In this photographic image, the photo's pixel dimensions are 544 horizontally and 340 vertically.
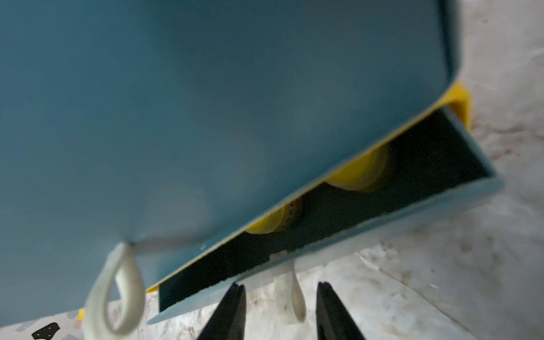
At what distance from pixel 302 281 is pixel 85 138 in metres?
0.146

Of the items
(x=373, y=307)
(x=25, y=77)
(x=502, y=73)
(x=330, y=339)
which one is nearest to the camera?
(x=25, y=77)

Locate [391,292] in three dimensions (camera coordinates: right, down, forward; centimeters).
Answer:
(6.3, 6.0, 11.5)

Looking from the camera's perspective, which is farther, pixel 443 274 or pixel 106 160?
pixel 443 274

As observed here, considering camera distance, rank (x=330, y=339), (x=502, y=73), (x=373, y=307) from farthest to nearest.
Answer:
(x=373, y=307) > (x=502, y=73) > (x=330, y=339)

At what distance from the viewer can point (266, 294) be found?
17.2 cm

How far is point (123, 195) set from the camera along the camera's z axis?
2.05 inches

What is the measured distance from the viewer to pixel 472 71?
4.11 inches

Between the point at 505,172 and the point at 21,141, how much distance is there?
153 millimetres

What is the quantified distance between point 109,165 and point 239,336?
7.6cm

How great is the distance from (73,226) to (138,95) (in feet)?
0.143

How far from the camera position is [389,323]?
0.113 metres

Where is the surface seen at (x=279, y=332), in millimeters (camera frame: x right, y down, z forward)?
(6, 109, 159)

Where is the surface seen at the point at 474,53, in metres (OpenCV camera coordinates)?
(0.101, -0.054, 0.105)

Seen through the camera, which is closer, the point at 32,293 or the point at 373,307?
the point at 32,293

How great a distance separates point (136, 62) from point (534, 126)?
0.141m

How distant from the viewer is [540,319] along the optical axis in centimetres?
8.0

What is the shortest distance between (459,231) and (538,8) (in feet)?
0.322

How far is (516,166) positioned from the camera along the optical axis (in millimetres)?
90

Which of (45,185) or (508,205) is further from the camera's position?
(508,205)

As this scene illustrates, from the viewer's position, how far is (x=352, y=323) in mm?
70

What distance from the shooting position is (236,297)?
0.276ft

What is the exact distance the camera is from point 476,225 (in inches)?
3.77
